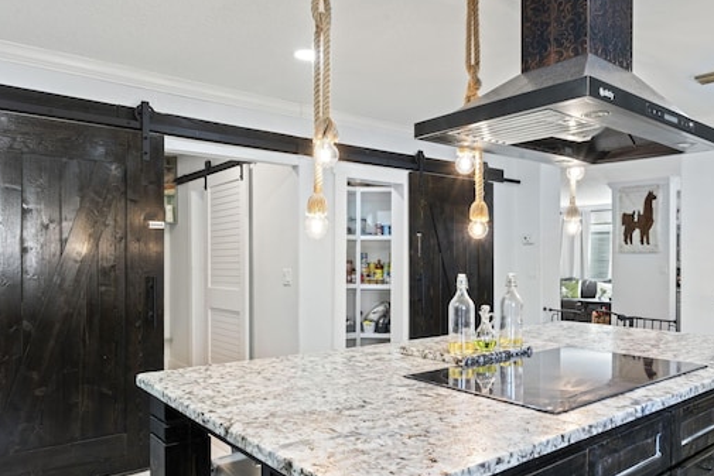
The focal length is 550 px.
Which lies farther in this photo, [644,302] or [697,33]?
[644,302]

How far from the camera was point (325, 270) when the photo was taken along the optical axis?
4330 mm

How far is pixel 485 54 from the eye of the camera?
3.07 m

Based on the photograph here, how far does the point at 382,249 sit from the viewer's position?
16.7ft

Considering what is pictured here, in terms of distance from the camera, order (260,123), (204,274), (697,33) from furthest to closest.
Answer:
1. (204,274)
2. (260,123)
3. (697,33)

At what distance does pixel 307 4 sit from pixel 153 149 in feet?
4.86

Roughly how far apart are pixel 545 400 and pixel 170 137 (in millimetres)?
2949

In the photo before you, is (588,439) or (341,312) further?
(341,312)

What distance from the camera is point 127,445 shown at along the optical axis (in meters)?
3.32

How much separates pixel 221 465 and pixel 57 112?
7.79 ft

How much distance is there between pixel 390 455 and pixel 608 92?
119 cm

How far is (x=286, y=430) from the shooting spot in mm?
1223

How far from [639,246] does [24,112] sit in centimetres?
724

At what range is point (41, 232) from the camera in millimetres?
3098

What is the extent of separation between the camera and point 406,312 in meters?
4.72

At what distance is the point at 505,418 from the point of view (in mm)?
1292

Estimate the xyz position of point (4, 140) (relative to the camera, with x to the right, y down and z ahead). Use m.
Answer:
(-1.84, -0.51, 3.02)

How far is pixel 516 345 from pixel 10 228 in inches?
104

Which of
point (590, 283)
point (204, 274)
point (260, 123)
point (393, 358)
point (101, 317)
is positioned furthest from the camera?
point (590, 283)

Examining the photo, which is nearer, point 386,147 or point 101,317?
point 101,317

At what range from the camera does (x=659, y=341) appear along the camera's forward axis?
247 centimetres

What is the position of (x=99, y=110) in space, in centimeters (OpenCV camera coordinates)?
(-150, -74, 333)

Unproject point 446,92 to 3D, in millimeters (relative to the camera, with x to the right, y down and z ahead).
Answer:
(628, -1018, 3891)
